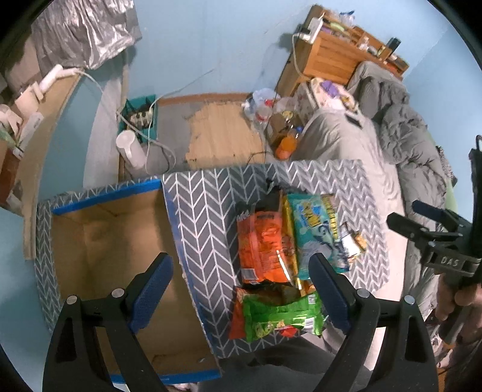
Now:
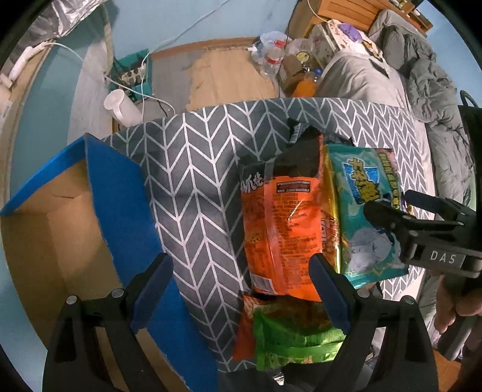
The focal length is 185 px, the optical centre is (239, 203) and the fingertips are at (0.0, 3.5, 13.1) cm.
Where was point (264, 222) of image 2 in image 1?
[250, 235]
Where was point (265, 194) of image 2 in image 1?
[250, 220]
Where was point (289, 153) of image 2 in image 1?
[265, 199]
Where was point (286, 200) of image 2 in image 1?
[261, 223]
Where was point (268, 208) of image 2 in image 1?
[252, 227]
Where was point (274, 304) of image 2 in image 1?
[257, 293]
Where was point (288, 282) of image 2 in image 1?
[263, 269]
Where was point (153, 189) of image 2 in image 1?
[181, 217]
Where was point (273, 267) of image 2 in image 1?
[255, 261]
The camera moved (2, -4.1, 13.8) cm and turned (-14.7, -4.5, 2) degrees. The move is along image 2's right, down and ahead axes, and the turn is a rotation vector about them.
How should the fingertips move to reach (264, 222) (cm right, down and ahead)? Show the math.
Match in image 1: (250, 235)
Lens distortion: small
Without the rotation = (250, 235) rotated by (14.7, 4.5, -2) degrees = (265, 187)
Parallax in y = 187 - 222 = -35 px
Pixels from centre = 187 - 203 = -16 px
Depth = (focal length * move down - pixels from centre * move ahead) / parallax = (185 * (-4.1) - (-16) * 13.8) / (-35) = (-758.5 - (-220.8)) / (-35) = -537.7 / (-35) = 15.4 cm
Right of the camera = (x - centre x) * depth / focal length = (264 - 239) * 15.4 / 185 = 2.1 cm
Down from the camera = (y - centre y) * depth / focal length = (222 - 203) * 15.4 / 185 = 1.6 cm
Offset = (right, down, depth) - fingertips = (2.1, 1.6, 15.4) - (0.0, 3.5, 13.1) = (2.1, -1.9, 2.3) cm
Between the fingers? no
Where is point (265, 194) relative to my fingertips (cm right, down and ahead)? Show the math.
Match in image 1: (250, 220)
Lens distortion: too large to triangulate
Depth by eye: about 15.1 cm
Right of the camera = (x - centre x) * depth / focal length = (265 - 239) * 15.1 / 185 = 2.1 cm
Down from the camera = (y - centre y) * depth / focal length = (194 - 203) * 15.1 / 185 = -0.7 cm
Offset = (right, down, depth) - fingertips = (2.1, -0.7, 15.1) - (0.0, 3.5, 13.1) = (2.1, -4.2, 2.0) cm
Between the fingers? no
